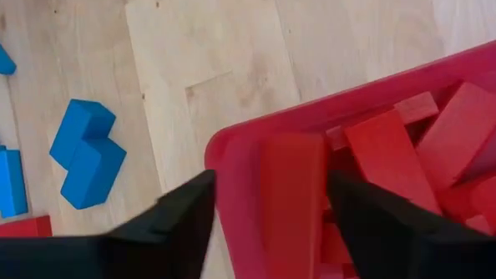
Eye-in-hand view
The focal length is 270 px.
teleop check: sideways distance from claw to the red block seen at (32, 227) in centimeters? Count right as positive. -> -24.5
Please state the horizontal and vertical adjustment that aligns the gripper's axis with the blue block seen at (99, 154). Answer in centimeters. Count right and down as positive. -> [-14.1, 4.4]
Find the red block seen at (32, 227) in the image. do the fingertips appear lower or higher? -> higher
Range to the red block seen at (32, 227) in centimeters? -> 28.9
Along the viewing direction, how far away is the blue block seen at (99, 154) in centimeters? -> 23.5
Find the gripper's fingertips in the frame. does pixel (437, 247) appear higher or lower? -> lower
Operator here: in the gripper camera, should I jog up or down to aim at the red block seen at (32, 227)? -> down
